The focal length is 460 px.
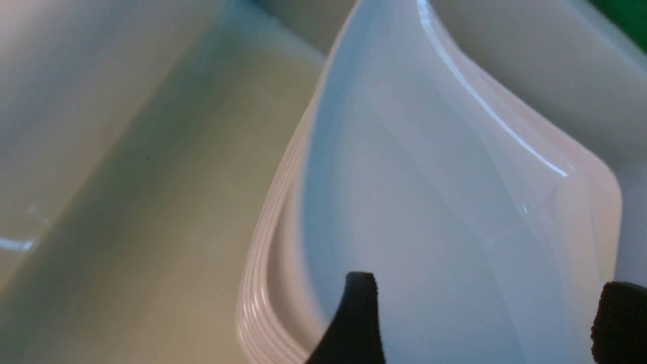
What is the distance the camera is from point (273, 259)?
8.05 inches

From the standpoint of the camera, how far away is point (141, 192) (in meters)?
0.275

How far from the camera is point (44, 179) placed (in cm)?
25.1

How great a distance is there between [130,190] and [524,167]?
261 millimetres

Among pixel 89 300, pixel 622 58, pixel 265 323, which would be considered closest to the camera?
pixel 265 323

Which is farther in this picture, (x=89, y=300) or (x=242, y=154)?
(x=242, y=154)

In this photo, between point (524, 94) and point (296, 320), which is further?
point (524, 94)

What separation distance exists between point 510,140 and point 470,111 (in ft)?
0.118

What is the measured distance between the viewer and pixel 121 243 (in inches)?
10.30

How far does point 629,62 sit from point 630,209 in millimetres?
108

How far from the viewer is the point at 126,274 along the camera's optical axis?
258 millimetres

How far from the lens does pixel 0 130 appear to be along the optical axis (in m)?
0.249

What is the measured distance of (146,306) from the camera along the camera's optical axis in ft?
0.846

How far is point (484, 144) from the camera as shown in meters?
0.323

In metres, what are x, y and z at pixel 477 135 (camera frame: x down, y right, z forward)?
(-0.037, 0.107, 0.322)

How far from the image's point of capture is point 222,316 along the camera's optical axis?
27.4 cm

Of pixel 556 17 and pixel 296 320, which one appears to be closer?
pixel 296 320

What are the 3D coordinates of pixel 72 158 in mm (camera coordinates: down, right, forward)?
(-16, -144, 261)

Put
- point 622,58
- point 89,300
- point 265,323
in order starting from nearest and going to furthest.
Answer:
point 265,323, point 89,300, point 622,58

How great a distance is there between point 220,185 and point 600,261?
10.21 inches

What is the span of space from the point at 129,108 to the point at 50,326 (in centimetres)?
13.3

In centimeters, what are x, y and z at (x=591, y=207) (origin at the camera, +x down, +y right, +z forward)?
(1.4, 18.6, 32.1)

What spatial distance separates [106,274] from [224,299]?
2.64 inches
